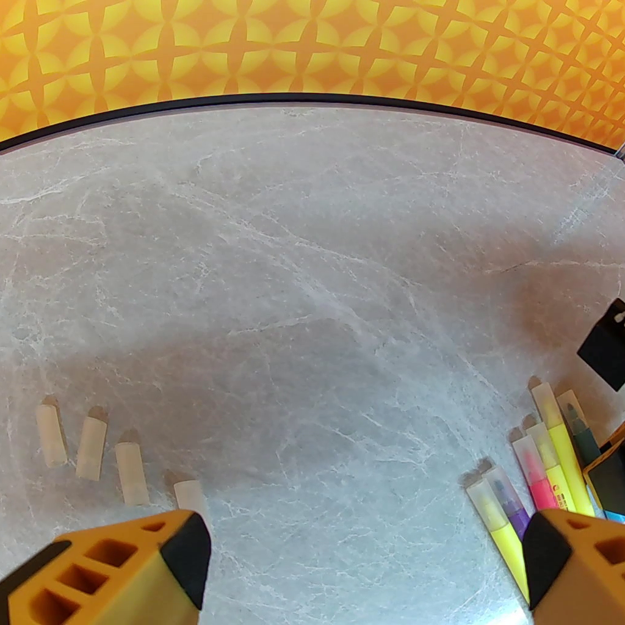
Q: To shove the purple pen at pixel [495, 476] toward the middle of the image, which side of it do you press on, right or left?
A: right
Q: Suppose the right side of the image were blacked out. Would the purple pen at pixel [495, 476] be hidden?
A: yes
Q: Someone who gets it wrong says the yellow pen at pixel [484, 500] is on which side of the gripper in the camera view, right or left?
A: left
